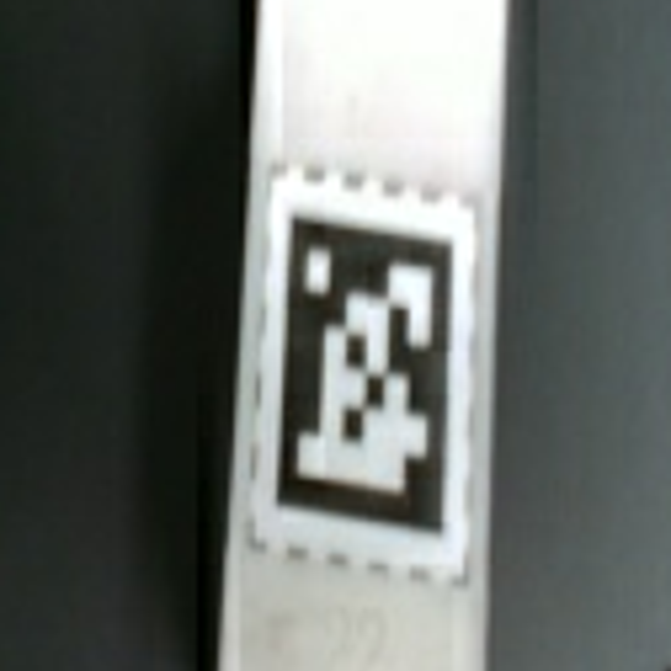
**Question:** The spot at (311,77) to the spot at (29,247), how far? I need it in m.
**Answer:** Roughly 0.052 m

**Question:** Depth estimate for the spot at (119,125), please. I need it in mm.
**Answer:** Roughly 131 mm

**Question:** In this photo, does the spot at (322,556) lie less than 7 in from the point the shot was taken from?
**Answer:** Yep

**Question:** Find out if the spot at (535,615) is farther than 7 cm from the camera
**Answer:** Yep

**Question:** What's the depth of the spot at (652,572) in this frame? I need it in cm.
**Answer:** Roughly 13.3 cm

